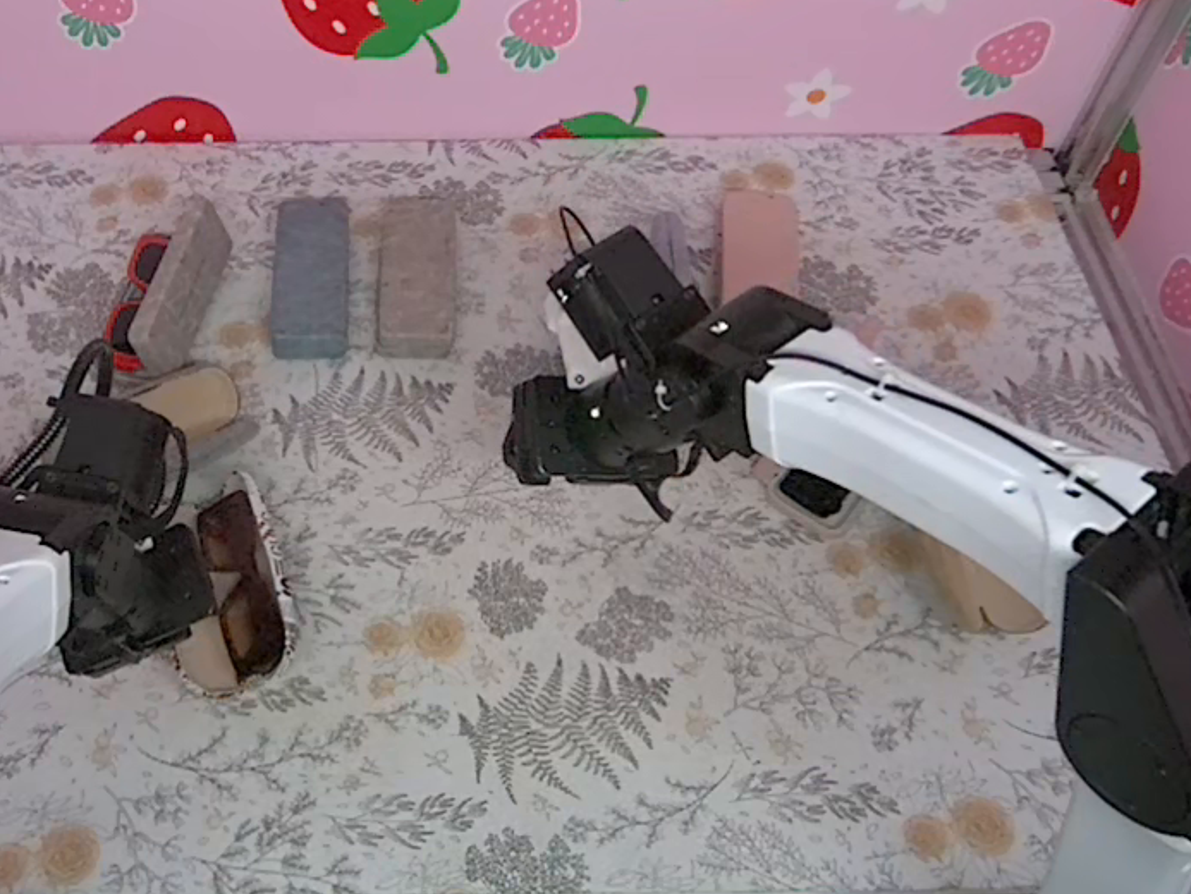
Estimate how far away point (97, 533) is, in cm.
65.3
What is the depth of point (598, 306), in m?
0.726
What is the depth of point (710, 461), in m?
1.028
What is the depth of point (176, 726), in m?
0.887
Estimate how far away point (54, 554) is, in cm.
61.7
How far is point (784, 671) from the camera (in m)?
0.912
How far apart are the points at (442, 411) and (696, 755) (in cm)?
33.5
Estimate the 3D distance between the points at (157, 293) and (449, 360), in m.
0.255
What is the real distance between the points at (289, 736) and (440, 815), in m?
0.118
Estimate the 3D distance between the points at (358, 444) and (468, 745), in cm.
26.0
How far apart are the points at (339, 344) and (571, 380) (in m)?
0.306
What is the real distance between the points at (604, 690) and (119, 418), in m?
0.413
